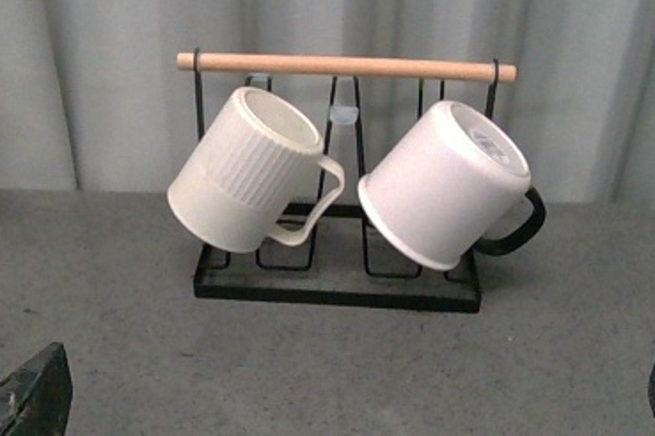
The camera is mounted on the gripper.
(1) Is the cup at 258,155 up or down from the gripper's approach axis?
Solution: Move down.
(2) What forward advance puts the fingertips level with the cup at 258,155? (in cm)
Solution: 36.3cm forward.
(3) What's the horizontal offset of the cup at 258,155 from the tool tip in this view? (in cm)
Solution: My estimate is 3.0cm to the left.
